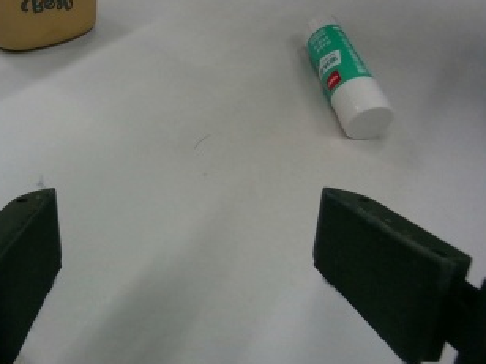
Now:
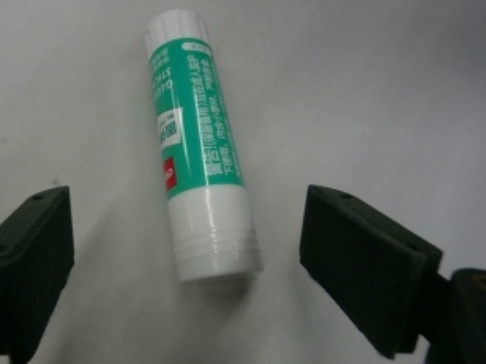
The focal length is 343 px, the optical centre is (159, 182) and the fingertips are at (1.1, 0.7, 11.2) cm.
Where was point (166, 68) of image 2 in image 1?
[325, 36]
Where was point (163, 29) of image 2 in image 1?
[318, 21]
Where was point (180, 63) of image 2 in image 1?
[333, 33]
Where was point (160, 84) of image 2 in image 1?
[321, 44]
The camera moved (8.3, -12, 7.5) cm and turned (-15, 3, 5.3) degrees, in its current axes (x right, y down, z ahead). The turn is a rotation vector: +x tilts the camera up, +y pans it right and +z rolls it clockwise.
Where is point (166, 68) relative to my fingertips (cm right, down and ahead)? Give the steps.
In image 1: (325, 36)
Lens distortion: small
Without the rotation = (325, 36) rotated by (15, -3, -5.3) degrees = (309, -98)
Disparity in y = -98 - 68 = -166 px
Pixels from centre = -98 - 182 = -280 px
Depth = (focal length * move down - pixels from centre * move ahead) / disparity = (343 * (-12) - (-280) * 7.5) / (-166) = (-4116 - (-2100)) / (-166) = -2016 / (-166) = 12.1 cm
Right of the camera = (x - centre x) * depth / focal length = (166 - 159) * 12.1 / 343 = 0.2 cm
Down from the camera = (y - centre y) * depth / focal length = (68 - 182) * 12.1 / 343 = -4.0 cm
From the fingertips = (right, down, depth) - fingertips = (0.2, -4.0, 12.1) - (1.1, 0.7, 11.2) = (-0.9, -4.7, 0.9) cm
Between the fingers? no
